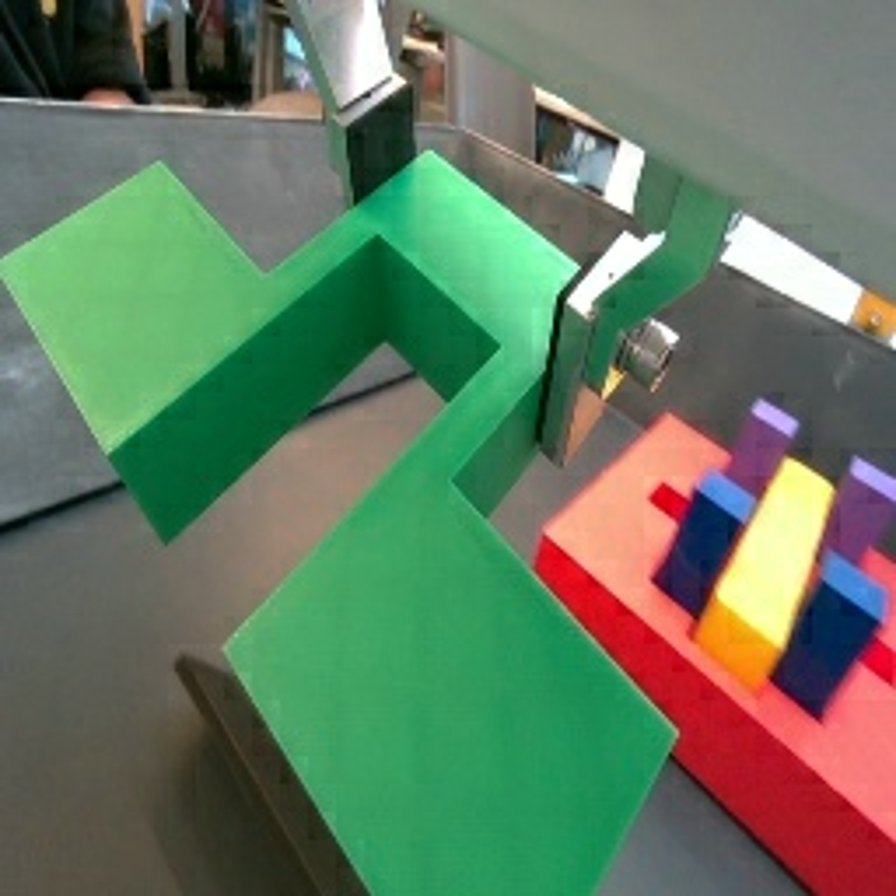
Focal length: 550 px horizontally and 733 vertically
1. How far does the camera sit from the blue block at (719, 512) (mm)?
about 309 mm
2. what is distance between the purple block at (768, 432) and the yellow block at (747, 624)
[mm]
about 159 mm
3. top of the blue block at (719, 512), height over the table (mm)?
about 109 mm
